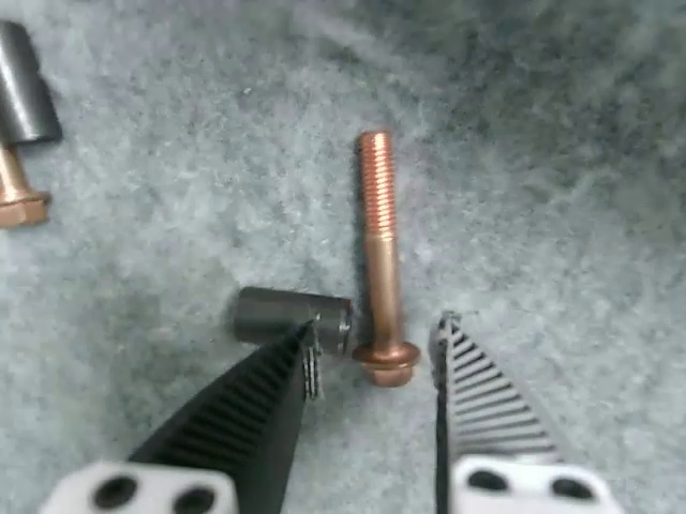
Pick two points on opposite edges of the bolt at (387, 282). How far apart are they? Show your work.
True span ≈ 7.0 cm
Endpoints: (385, 386), (391, 150)
Apparent span = √((391 - 385)² + (386 - 150)²) = 236 px
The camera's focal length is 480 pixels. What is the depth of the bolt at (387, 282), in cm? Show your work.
Depth = focal length · true span / apparent span = 480 · 7.0 / 236 = 14.2 cm
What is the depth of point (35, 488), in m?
0.208
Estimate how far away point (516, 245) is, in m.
0.140
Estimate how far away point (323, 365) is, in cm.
16.4
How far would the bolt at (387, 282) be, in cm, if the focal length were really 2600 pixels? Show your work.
Depth = focal length · true span / apparent span = 2600 · 7.0 / 236 = 77.1 cm
